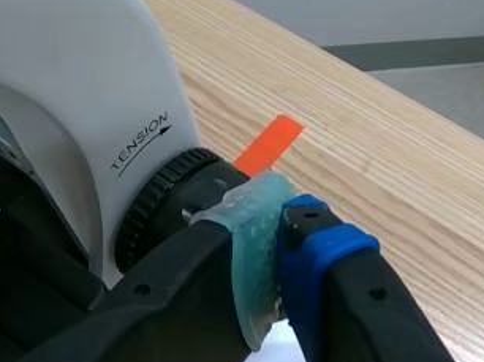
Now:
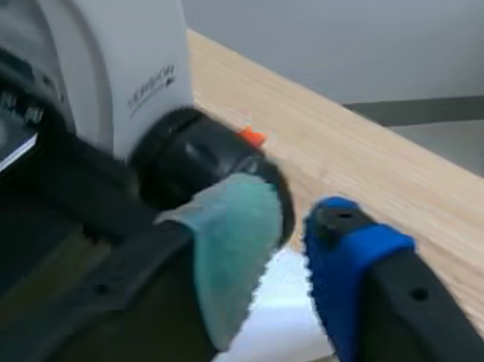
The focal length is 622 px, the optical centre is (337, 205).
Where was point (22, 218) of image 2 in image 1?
out of view
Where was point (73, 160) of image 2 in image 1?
[35, 268]
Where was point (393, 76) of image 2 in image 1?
[461, 11]
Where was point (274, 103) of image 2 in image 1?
[316, 84]
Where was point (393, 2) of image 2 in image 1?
out of view
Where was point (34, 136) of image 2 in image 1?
out of view
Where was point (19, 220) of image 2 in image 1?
out of view
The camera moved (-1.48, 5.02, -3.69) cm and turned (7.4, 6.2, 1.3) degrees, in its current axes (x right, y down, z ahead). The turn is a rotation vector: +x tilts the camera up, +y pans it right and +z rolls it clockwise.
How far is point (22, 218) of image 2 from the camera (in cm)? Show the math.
Match in image 1: out of view, so can't triangulate
Depth ~ 16.6 cm
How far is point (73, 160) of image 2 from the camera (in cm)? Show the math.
Match in image 1: (35, 268)
Lens distortion: small
Corrected for the turn = (35, 268) rotated by (-7.4, -6.2, -1.3) degrees = (-59, 366)
Shift in y = 366 - 160 = 206 px
Pixels from centre = 366 - 205 = 161 px
Depth = (focal length * move down - pixels from centre * move ahead) / shift = (622 * 5.02 - 161 * (-3.69)) / 206 = (3122.44 - (-594.09)) / 206 = 3716.53 / 206 = 18.0 cm
